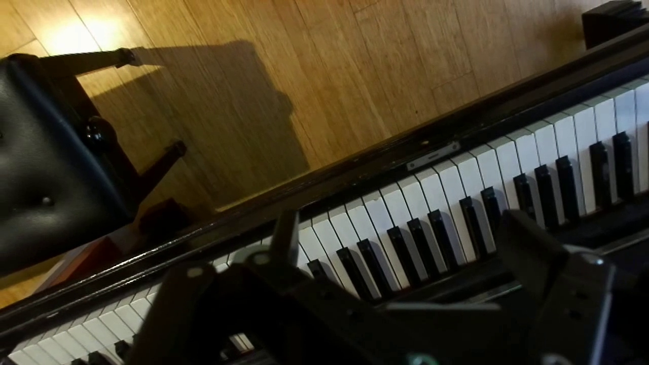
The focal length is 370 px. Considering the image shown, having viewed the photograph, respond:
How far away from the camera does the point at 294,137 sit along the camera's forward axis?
117.8 cm

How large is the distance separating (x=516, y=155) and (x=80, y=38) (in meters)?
1.166

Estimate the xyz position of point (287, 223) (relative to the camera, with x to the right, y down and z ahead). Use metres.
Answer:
(-0.015, 0.015, 0.142)

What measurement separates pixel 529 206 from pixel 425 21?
78.8 cm

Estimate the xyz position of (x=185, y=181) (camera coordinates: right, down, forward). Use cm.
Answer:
(-45.9, -0.6, 120.9)

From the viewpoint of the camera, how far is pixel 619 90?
0.426m

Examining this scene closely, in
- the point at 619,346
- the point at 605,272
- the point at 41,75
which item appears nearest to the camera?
the point at 605,272

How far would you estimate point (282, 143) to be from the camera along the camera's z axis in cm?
118.2

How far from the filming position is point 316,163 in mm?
1218

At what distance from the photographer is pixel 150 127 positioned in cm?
114.0

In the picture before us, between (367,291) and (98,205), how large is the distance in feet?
1.823

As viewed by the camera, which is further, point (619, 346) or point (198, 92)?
point (198, 92)

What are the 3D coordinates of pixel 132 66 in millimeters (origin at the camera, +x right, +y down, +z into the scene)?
(-563, -340, 1077)

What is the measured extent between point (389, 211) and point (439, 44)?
2.715ft

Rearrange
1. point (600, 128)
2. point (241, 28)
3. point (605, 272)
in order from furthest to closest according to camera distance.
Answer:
point (241, 28)
point (600, 128)
point (605, 272)

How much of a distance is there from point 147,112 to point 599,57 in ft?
3.619

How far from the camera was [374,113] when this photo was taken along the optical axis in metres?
1.167

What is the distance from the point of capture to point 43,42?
1049mm

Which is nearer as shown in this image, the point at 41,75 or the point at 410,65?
the point at 41,75

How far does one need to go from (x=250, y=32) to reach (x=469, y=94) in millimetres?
688

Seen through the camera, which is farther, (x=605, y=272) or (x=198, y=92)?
(x=198, y=92)

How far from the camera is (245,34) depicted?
3.466 ft

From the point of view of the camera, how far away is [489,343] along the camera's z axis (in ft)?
0.278
